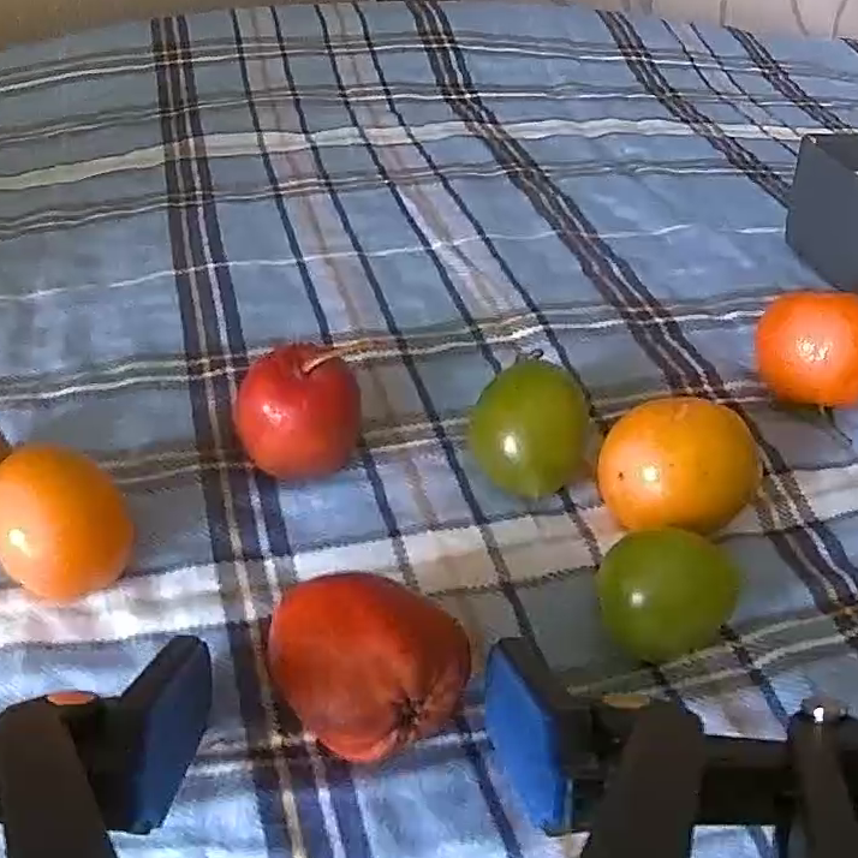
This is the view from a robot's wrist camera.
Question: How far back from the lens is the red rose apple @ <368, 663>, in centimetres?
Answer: 14.3 cm

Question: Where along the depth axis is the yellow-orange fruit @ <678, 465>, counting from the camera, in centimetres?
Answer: 18.2 cm

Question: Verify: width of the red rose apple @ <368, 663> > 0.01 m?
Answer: yep

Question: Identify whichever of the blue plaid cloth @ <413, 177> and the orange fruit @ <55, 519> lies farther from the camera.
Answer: the blue plaid cloth

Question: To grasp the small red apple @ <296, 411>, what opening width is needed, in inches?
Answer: 1.1 in

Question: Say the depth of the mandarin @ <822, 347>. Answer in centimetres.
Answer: 20.8 cm

